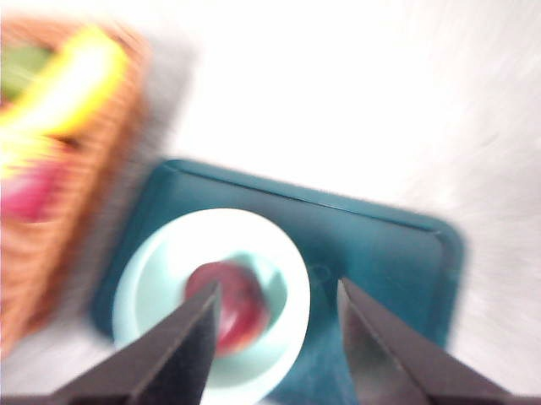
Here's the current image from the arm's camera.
What do the fingertips have to move, sideways, up/down and forward/back, to reach the plum at x=245, y=316, in centimetres? Leave out the unit. Count right and down and forward as positive. -2.1, +8.2, +9.3
How far laterally do the gripper fingers have to travel to be aligned with the bowl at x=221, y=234, in centimetres? Leave out the unit. Count right as positive. -4.1
What lateral correction lines the TCP up with the basket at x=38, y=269, in centimetres? Leave out the unit. Positive means right. -16.9
What's the approach distance from the fingertips to the bowl, in centimetres? Leave out the unit. 14.3
would 30 cm of forward travel leave the gripper short of the basket
Write 1 for yes and 0 for no. 0
